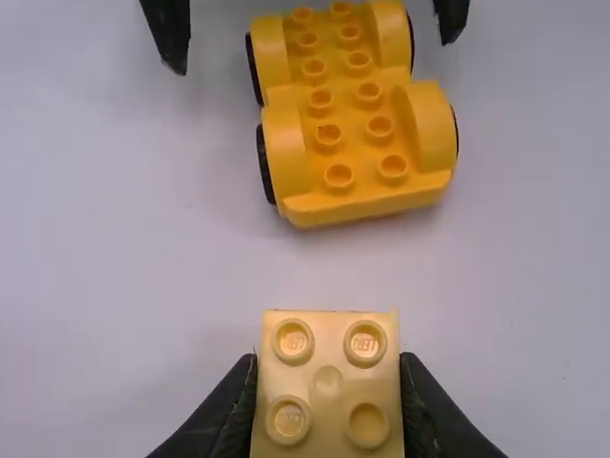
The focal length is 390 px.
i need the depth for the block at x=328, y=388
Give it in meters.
It's roughly 0.085 meters from the lens.
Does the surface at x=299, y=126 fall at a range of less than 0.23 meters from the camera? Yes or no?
yes
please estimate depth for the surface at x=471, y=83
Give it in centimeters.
The depth is 15.8 centimeters.
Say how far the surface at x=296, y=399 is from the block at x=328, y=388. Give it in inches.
~0.3 inches
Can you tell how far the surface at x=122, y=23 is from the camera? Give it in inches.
The depth is 7.7 inches.
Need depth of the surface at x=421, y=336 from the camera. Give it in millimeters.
It's roughly 112 millimeters from the lens.
